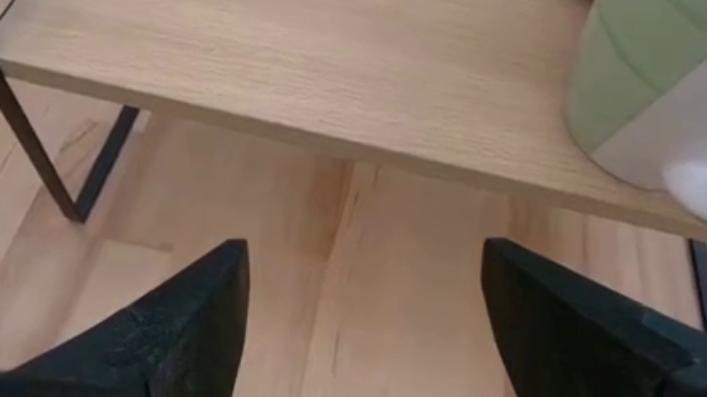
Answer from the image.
### For this image, determine the depth of the surface at column 519, row 216.
372 millimeters

### How far away does the surface at column 653, row 9 sit from the point where this was shot?
155 millimeters

### Which is nearer to the camera, would you say: the surface at column 47, row 143 or the surface at column 500, row 137?
the surface at column 500, row 137

### Tell me how far into the scene the surface at column 440, row 248 sits, measured from the camera.
351 millimeters

